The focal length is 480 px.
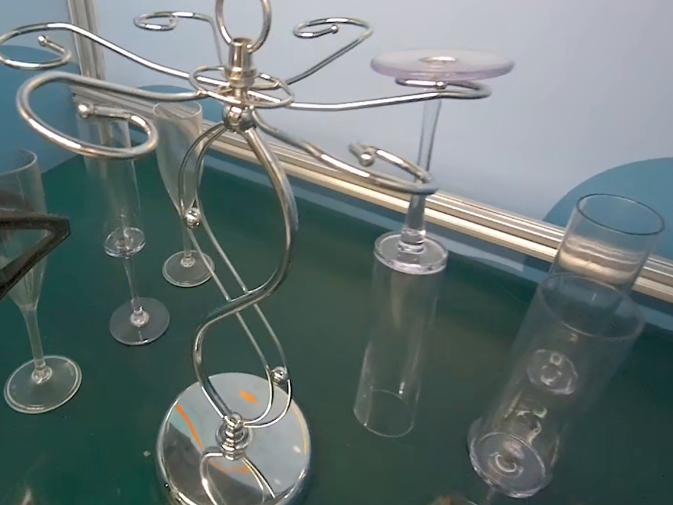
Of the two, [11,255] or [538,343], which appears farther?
[11,255]

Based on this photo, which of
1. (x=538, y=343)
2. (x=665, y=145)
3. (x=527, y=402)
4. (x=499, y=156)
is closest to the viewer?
(x=538, y=343)

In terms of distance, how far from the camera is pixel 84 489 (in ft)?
1.267

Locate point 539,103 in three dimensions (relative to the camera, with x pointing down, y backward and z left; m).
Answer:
(-0.157, -0.606, -0.214)

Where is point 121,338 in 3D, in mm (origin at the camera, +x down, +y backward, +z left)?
(91, -513, 247)

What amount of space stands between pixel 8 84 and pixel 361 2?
0.580 meters

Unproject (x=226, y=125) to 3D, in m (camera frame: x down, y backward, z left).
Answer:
(-0.065, -0.256, 0.062)

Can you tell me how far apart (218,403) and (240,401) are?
4.7cm

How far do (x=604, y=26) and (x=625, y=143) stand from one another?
4.64 inches

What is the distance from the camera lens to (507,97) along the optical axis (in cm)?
61.4

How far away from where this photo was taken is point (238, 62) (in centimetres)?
24.0

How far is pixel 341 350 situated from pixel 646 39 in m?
0.409

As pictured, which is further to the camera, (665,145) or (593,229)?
(665,145)

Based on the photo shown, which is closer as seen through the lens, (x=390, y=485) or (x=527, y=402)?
(x=527, y=402)

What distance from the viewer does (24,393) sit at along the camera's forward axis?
0.438 meters

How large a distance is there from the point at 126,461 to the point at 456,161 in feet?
1.693

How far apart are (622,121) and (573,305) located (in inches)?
14.63

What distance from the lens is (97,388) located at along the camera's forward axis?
462mm

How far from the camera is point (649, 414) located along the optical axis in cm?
55.4

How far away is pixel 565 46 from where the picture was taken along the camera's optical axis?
0.569 metres

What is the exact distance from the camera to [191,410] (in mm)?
439

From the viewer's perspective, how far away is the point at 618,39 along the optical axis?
55.0 cm

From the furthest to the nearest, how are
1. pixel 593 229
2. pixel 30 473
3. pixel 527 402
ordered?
1. pixel 30 473
2. pixel 593 229
3. pixel 527 402
